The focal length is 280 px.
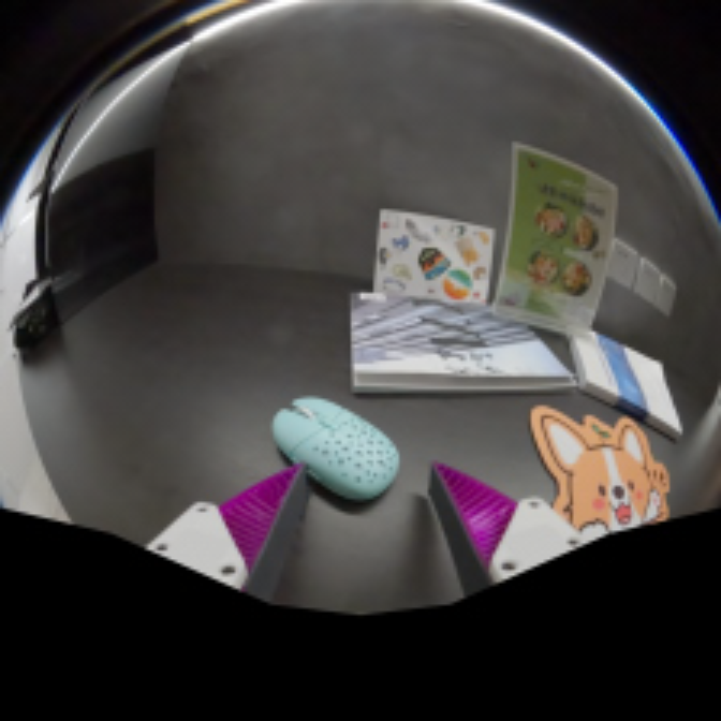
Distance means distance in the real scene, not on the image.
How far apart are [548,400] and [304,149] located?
599 mm

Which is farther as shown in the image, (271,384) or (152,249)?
(152,249)

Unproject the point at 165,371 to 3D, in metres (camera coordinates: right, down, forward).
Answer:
(-0.234, 0.014, 0.279)

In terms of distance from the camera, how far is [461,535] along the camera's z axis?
0.089m

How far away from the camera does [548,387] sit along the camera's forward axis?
295 millimetres

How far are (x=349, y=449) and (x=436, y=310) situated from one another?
31.4cm

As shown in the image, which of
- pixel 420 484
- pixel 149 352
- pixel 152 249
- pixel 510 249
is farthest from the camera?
pixel 152 249

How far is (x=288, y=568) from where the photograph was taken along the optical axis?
13.7cm

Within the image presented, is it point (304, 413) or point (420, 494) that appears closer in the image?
point (420, 494)

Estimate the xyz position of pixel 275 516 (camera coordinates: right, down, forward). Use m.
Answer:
(-0.035, 0.065, 0.100)

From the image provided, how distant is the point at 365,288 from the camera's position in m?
0.514

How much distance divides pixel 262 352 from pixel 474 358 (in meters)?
0.259

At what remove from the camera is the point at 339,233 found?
0.521m

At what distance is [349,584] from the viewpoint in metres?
0.132

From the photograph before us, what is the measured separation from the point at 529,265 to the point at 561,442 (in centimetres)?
29.8

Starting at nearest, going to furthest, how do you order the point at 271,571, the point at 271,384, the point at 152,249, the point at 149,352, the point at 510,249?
1. the point at 271,571
2. the point at 271,384
3. the point at 149,352
4. the point at 510,249
5. the point at 152,249

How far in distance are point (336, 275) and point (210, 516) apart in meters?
0.535

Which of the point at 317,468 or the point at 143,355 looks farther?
the point at 143,355

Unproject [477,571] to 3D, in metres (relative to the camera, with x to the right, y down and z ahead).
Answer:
(0.038, 0.069, 0.065)

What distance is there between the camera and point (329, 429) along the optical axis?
0.641ft

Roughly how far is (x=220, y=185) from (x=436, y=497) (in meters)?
0.718

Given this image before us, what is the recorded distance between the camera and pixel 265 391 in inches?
10.73

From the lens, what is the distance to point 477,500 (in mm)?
110
